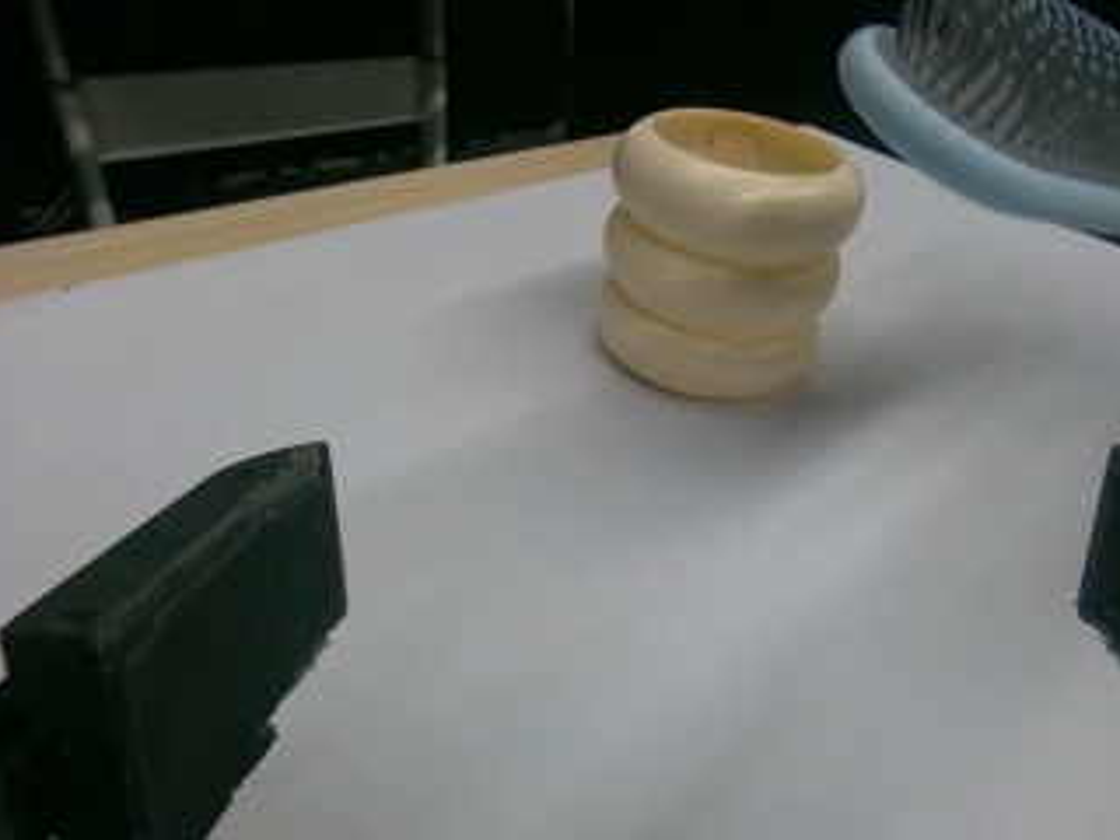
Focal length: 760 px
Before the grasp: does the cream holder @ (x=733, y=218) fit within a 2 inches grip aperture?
Nope
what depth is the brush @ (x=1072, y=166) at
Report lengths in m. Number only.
0.201
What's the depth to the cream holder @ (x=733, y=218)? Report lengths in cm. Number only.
27.3
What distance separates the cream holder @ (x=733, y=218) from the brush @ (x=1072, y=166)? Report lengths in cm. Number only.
11.0
